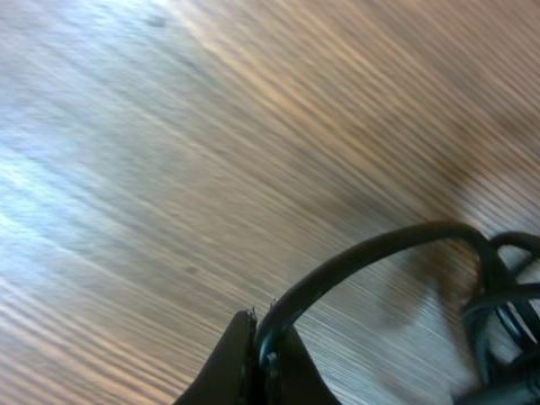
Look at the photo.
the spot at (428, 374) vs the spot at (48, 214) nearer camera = the spot at (48, 214)
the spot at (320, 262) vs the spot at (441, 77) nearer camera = the spot at (441, 77)
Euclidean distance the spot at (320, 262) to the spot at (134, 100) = 9.7 cm
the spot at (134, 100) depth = 13.2 cm
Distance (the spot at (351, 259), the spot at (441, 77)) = 7.6 cm
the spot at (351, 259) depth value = 14.8 cm
